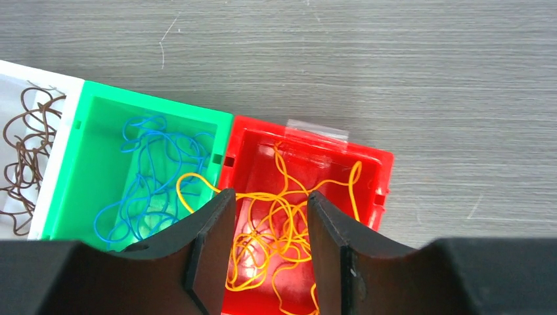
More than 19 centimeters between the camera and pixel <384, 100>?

Yes.

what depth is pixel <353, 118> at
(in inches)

Depth: 11.1 inches.

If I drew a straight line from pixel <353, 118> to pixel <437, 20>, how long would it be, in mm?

Just about 131 millimeters.

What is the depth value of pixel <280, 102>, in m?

The depth is 0.286 meters.

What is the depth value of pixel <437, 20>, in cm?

Close to 28.3 centimeters.

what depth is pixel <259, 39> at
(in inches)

That's 11.4 inches.

